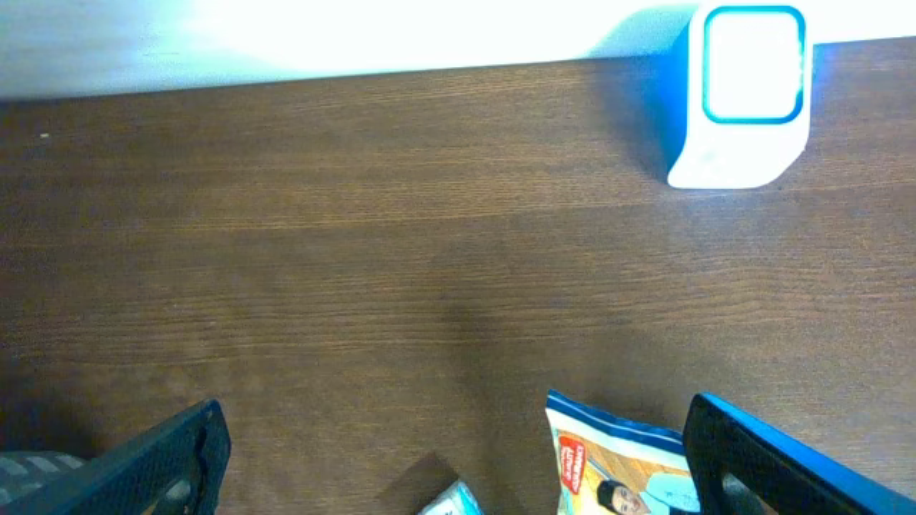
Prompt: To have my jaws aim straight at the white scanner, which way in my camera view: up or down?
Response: up

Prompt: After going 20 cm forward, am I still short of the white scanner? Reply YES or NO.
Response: YES

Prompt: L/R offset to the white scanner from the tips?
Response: right: 21.0 cm

